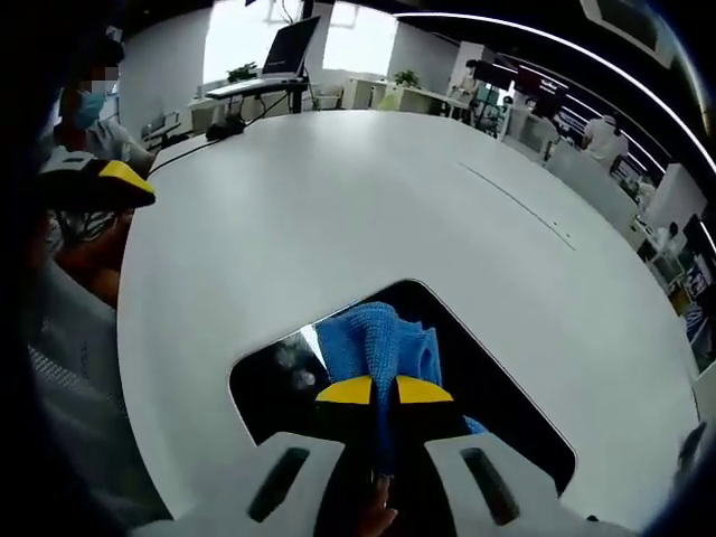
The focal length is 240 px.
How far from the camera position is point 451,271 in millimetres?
203

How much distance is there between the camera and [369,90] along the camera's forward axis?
10.298 ft

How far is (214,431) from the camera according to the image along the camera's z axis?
0.090 meters

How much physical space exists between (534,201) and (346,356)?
47.1cm

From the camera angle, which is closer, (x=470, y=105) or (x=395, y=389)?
(x=395, y=389)

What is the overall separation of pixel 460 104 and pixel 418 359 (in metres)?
3.850

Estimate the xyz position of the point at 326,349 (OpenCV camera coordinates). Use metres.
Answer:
(-0.025, 0.043, 0.126)

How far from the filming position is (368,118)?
23.73 inches

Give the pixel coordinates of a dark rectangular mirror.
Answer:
(503, 392)

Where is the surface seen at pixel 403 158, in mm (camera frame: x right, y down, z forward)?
(58, -201, 379)

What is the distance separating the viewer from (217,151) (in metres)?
0.337

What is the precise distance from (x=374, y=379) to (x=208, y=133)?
58.7cm

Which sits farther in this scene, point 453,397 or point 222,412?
point 453,397

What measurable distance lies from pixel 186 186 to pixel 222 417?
317mm

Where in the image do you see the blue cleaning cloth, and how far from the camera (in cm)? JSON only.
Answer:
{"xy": [375, 341], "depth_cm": 11.1}

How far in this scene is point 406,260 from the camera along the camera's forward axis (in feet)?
0.668

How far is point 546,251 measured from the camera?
264mm

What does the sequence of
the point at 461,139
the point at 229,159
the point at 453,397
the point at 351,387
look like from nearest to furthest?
the point at 351,387 → the point at 453,397 → the point at 229,159 → the point at 461,139

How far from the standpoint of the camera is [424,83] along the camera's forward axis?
11.126 ft

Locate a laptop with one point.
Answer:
(293, 47)

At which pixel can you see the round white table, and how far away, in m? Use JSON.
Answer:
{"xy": [336, 201], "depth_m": 0.249}
